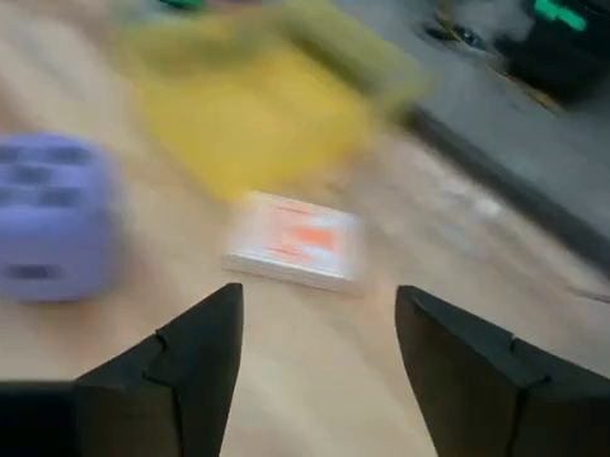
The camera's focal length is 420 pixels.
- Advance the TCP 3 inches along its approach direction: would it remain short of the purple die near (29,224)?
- yes
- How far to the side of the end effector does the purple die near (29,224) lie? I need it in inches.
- 5.6 inches left
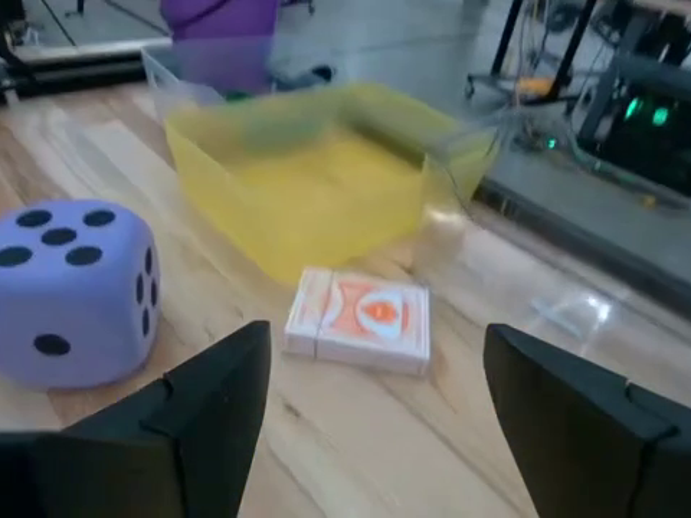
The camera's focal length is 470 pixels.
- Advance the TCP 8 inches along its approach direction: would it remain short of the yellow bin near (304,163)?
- yes
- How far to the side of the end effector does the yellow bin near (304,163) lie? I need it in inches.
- 1.8 inches left
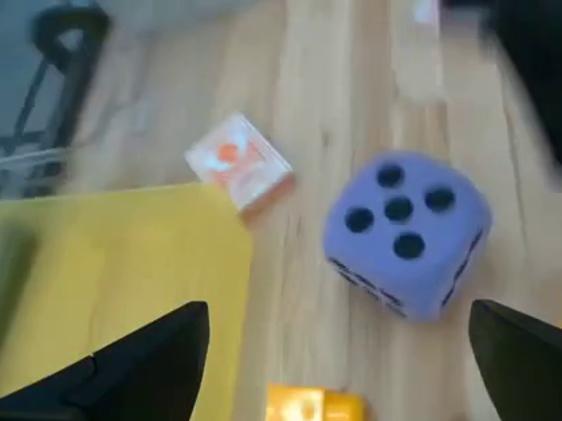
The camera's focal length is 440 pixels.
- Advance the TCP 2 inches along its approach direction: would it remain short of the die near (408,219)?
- yes
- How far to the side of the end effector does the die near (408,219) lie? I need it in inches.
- 1.8 inches right
